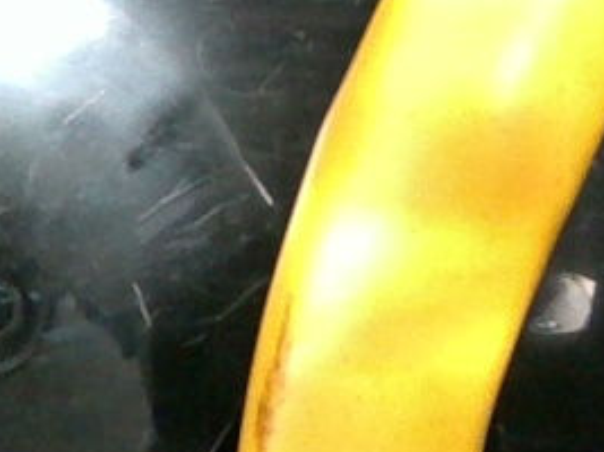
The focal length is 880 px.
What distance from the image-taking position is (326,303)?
120 millimetres

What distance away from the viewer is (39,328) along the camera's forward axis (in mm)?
169

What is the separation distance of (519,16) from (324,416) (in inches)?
2.38

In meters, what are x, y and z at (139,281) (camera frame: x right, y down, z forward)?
(-0.029, 0.010, 0.164)

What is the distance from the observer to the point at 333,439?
12.4 centimetres

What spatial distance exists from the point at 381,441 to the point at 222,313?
0.050 meters

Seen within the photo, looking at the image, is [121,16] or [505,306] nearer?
[505,306]

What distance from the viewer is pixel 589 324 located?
0.532 feet

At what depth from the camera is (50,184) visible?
163 millimetres

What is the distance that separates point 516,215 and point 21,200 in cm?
9.1

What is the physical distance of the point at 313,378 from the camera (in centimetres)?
12.2

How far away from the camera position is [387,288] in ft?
0.391

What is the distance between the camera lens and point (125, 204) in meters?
0.162

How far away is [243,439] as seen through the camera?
131 mm

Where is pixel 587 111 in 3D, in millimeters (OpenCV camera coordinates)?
(39, -15, 115)

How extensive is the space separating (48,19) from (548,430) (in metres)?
0.119

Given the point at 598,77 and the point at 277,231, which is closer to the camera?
the point at 598,77

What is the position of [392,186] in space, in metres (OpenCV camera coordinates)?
(0.012, -0.005, 0.117)

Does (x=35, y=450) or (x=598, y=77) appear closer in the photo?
(x=598, y=77)
